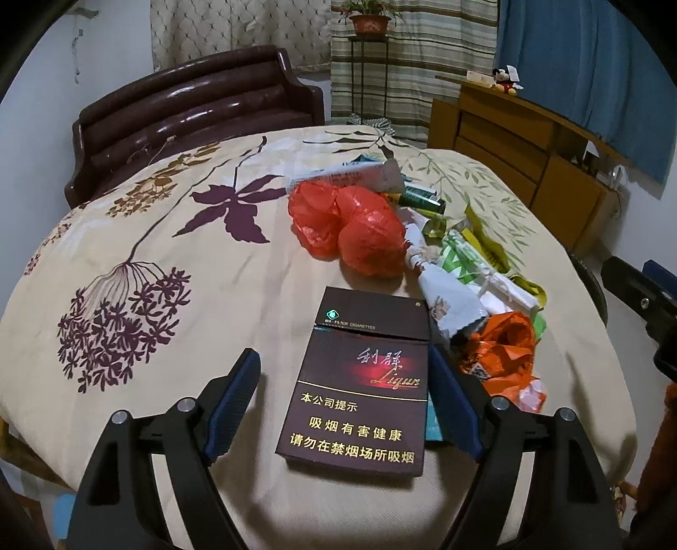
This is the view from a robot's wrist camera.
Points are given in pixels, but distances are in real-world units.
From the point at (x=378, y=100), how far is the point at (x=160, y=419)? Around 228.9 cm.
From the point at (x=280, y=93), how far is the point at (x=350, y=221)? Around 219.5 cm.
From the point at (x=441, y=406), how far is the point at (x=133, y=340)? Around 18.4 cm.
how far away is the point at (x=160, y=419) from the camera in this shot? Around 6.1 cm.
